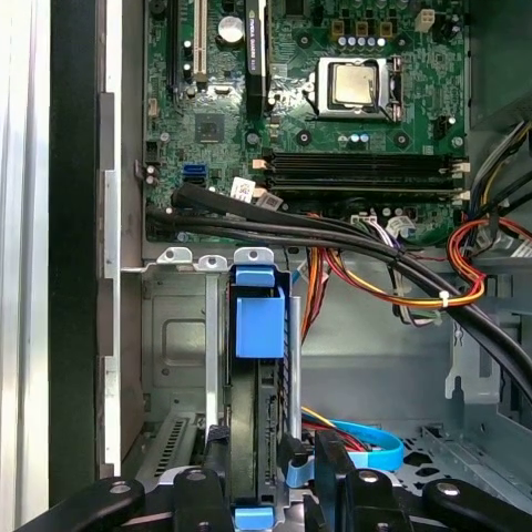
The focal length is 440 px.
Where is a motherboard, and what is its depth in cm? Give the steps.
Position in the image: (294, 105)
Edges: (146, 109), (465, 122)
Apparent size = √((465 − 146)² + (122 − 109)²) = 319 px
True size ≈ 24.8 cm
Distance from the camera = focal length × true size / apparent size = 440 × 24.8 / 319 = 34.2 cm
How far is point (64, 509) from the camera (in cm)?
9.4
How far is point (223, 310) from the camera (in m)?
0.199
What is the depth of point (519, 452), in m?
0.276
